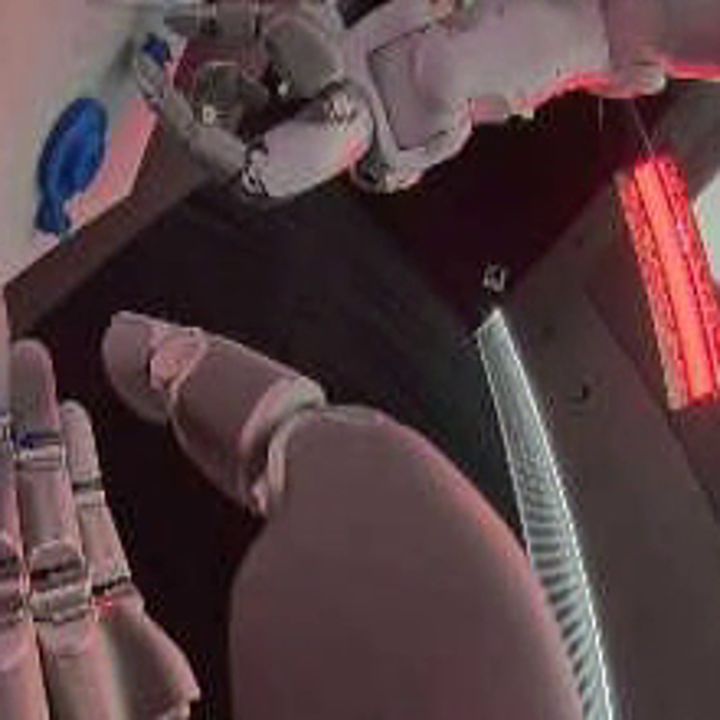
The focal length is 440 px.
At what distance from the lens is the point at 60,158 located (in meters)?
0.222

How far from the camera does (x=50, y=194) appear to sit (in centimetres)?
23.0

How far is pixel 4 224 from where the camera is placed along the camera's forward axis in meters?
0.209

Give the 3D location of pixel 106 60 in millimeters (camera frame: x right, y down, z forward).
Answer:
(-145, -165, 237)

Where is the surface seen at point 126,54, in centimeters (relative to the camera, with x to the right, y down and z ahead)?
(-14.3, -17.9, 25.8)

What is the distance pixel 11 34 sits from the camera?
5.57 inches

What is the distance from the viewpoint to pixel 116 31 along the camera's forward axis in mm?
229

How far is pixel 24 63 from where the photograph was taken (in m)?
0.160

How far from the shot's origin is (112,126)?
0.300 metres

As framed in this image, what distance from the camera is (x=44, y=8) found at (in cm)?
15.4

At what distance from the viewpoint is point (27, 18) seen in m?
0.147
